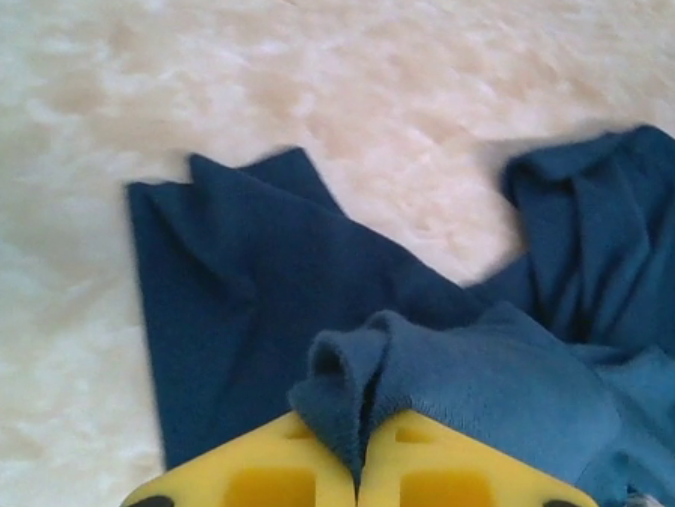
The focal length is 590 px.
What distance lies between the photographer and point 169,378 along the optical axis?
326 mm

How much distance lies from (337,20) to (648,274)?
1.000ft

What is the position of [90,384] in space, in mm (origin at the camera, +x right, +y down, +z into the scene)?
(-131, 70, 322)

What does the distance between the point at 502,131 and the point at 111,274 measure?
0.309 meters

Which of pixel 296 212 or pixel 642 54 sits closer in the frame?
pixel 296 212

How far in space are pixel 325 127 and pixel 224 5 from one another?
0.128 meters

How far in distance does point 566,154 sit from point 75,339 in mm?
345

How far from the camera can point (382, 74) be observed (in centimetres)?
45.9

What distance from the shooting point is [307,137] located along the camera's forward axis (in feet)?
1.372

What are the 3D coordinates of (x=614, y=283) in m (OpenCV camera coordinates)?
(0.184, 0.020, 0.389)

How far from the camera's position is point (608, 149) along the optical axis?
0.437m

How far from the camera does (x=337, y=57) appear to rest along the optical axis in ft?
1.490

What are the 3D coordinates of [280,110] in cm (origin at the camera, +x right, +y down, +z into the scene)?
(-4.1, -10.3, 42.1)

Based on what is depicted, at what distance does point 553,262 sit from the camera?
40.1 cm

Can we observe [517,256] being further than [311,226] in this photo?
Yes

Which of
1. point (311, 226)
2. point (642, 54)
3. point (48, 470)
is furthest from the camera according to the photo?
point (642, 54)

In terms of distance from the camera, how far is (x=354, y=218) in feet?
1.317

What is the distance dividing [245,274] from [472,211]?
0.585 feet

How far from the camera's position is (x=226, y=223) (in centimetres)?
34.5

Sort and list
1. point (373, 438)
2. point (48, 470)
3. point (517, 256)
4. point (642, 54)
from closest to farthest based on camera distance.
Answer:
point (373, 438) < point (48, 470) < point (517, 256) < point (642, 54)

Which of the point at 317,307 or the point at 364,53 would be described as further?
the point at 364,53

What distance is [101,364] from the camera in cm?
32.8

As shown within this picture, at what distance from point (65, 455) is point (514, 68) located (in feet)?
1.430
